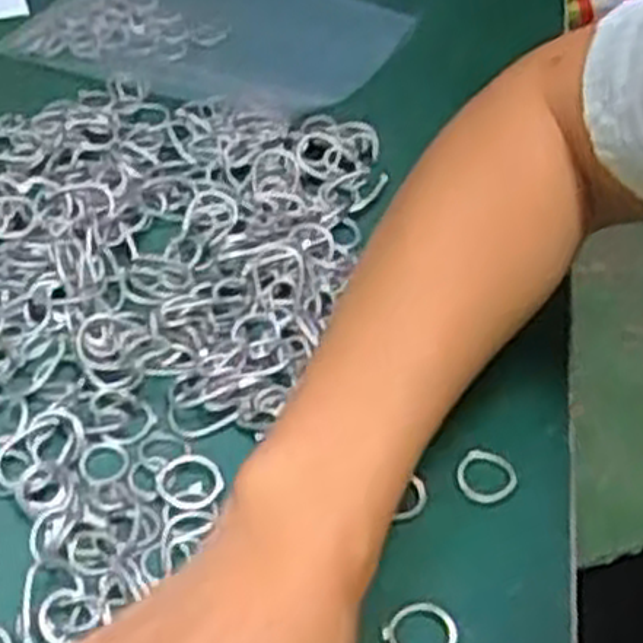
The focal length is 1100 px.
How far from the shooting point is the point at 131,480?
1.359 ft

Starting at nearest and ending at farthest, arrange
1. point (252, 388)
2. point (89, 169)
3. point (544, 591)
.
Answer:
point (544, 591) < point (252, 388) < point (89, 169)

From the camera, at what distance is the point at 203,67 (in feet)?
1.979

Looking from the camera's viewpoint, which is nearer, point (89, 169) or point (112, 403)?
point (112, 403)

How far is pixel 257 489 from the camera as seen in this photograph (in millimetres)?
331

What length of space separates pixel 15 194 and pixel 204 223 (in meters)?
0.090

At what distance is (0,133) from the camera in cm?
56.3

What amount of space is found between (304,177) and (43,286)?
135 millimetres

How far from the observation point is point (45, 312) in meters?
0.469

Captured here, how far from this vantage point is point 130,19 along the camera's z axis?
0.636 meters

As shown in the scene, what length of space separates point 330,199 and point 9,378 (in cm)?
17.2

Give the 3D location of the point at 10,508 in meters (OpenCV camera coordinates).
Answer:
(-0.114, 0.068, 0.407)

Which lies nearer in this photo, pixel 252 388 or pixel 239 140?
pixel 252 388

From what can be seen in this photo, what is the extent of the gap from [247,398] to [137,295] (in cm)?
8.2

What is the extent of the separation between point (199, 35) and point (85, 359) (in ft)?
0.847

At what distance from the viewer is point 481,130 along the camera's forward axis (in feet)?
1.349

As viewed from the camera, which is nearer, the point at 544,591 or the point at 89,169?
the point at 544,591

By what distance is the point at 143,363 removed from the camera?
43.9 centimetres

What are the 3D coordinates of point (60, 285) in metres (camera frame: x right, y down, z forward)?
(-0.112, -0.016, 0.474)

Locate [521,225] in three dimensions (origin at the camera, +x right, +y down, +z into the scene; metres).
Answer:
(0.070, -0.034, 0.386)

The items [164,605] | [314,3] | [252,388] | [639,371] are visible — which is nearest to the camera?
[164,605]

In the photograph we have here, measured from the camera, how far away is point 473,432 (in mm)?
428

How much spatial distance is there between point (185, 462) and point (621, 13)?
227 mm
